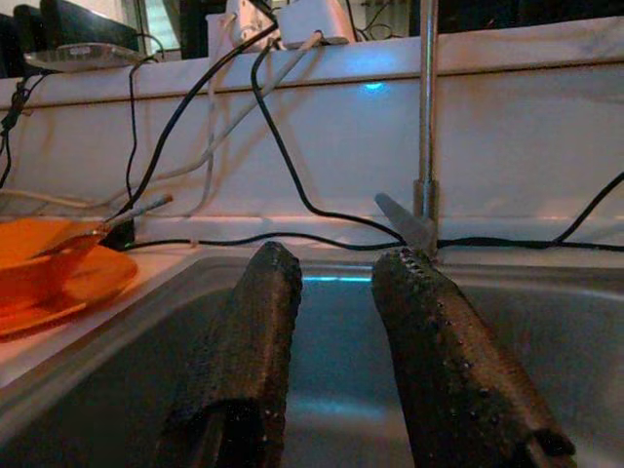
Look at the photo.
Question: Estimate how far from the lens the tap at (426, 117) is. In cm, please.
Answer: Approx. 38.7 cm.

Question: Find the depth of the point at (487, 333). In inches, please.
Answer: Approx. 2.6 in.

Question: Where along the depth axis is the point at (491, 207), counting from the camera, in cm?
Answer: Approx. 44.2 cm.

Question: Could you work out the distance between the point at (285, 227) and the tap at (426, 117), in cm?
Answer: Approx. 21.3 cm.

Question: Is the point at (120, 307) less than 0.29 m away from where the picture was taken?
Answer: No.

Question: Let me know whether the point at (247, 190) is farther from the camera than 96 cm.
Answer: No.

